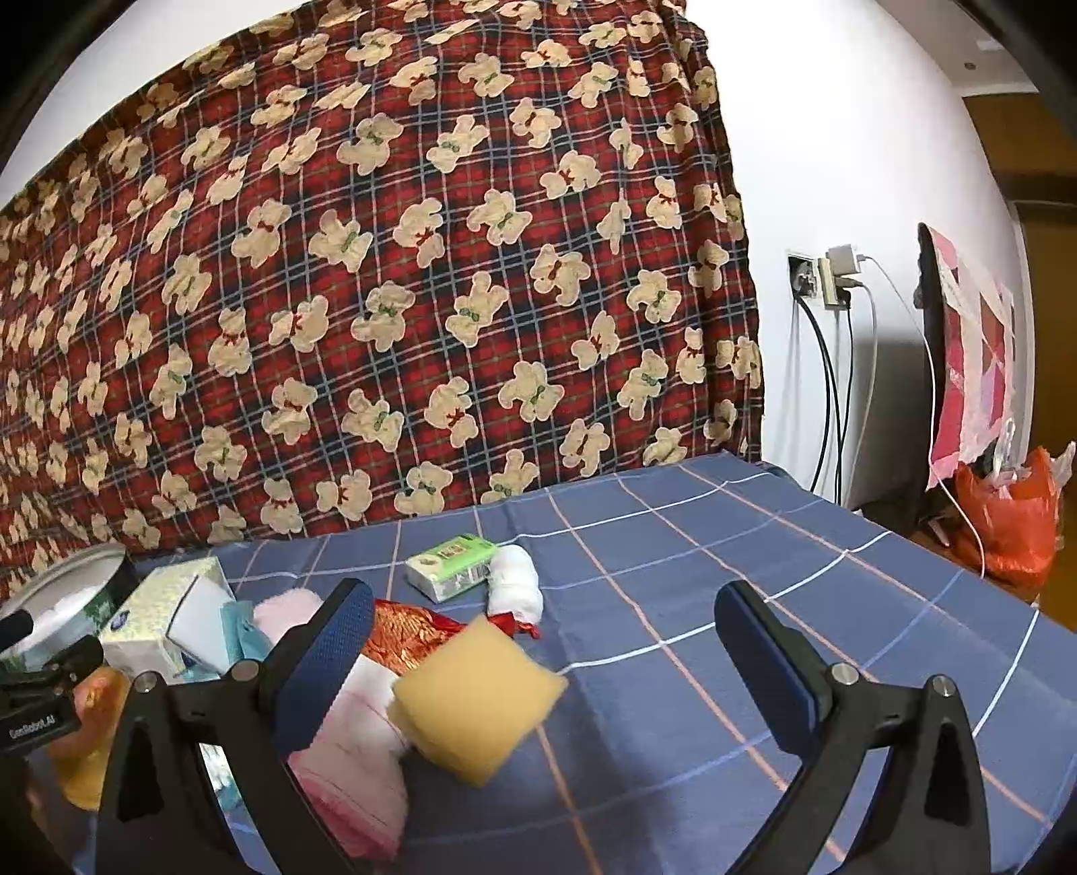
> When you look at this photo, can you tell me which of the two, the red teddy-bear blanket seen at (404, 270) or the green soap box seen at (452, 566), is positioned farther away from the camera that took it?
The red teddy-bear blanket.
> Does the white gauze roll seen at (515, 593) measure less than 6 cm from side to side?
Yes.
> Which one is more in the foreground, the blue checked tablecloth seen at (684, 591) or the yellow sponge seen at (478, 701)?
The yellow sponge.
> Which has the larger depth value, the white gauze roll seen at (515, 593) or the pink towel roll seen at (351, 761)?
The white gauze roll.
